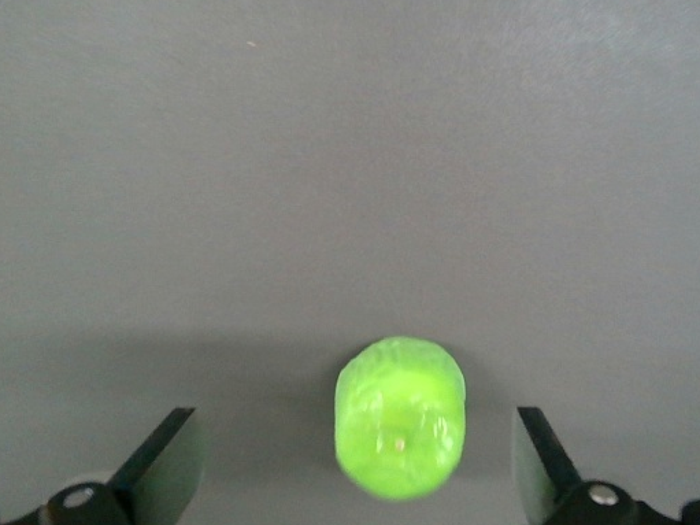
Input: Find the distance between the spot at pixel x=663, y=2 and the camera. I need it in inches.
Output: 10.7 inches
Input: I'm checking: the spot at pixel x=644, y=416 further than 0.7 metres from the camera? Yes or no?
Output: no
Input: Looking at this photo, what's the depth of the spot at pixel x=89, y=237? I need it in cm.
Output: 32.6 centimetres
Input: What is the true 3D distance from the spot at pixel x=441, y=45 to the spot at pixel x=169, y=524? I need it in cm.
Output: 25.8 centimetres
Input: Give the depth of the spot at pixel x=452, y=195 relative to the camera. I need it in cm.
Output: 29.9 centimetres
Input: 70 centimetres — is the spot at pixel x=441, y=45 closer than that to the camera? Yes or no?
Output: yes
